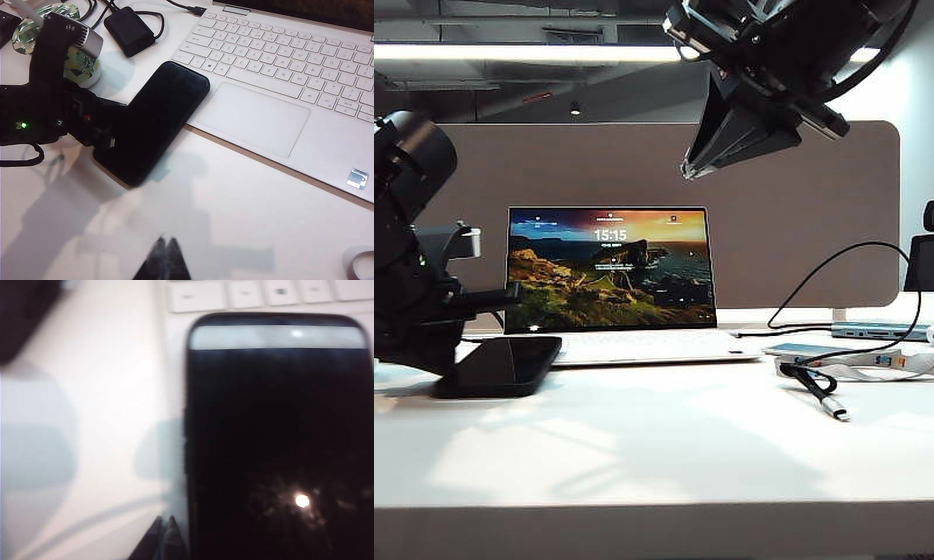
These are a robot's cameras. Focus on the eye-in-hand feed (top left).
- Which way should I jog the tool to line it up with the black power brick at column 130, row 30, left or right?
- Left.
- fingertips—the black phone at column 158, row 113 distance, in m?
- About 0.248 m.
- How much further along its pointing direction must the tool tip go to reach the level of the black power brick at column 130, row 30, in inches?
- About 14.9 in.
